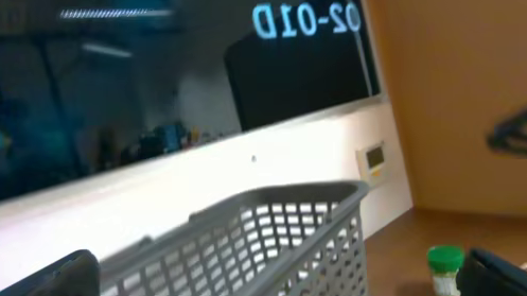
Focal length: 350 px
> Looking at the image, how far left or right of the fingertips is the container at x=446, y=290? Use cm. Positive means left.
-4.2
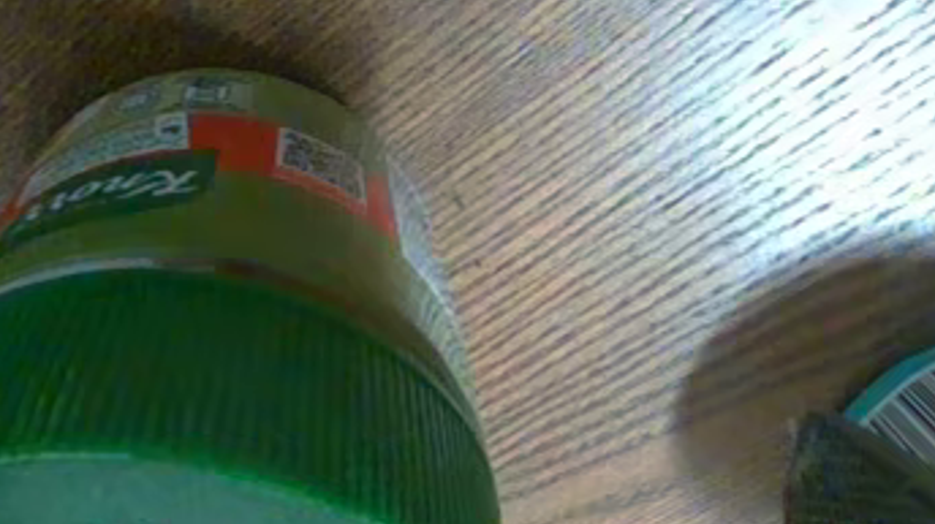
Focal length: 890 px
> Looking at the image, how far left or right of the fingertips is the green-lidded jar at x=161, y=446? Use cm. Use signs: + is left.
1.2
